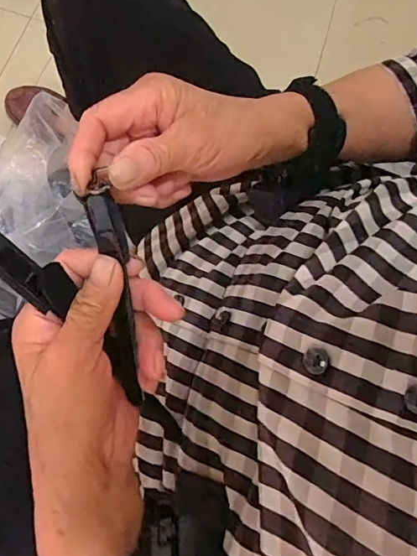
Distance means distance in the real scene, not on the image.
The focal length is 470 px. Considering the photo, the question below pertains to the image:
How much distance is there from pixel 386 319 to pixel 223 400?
114mm

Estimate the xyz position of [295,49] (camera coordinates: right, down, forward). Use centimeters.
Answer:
(21.4, -56.4, 106.9)

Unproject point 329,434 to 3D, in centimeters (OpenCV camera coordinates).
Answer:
(4.9, 6.1, 22.7)

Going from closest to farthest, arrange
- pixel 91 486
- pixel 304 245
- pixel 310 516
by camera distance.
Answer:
pixel 310 516 < pixel 91 486 < pixel 304 245

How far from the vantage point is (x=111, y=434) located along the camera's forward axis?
0.25 m

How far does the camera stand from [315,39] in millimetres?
1047

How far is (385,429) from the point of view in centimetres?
21.9

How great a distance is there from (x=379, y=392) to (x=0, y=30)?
3.306ft

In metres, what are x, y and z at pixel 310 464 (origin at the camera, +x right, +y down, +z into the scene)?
(0.040, 0.072, 0.224)

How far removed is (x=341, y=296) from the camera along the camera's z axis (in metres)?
0.25

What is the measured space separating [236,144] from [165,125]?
42mm

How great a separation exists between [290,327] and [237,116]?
12.0 cm

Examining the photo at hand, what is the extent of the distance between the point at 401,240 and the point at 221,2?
101.2 cm

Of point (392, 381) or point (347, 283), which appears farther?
point (347, 283)

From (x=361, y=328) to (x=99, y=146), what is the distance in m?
0.16

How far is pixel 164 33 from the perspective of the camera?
0.43 m

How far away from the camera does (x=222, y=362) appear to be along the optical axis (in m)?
0.31

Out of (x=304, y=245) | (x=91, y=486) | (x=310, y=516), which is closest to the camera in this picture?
(x=310, y=516)

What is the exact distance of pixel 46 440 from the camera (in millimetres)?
232

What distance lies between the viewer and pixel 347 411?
226mm

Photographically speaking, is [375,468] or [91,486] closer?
[375,468]

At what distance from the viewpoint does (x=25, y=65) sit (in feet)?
2.72
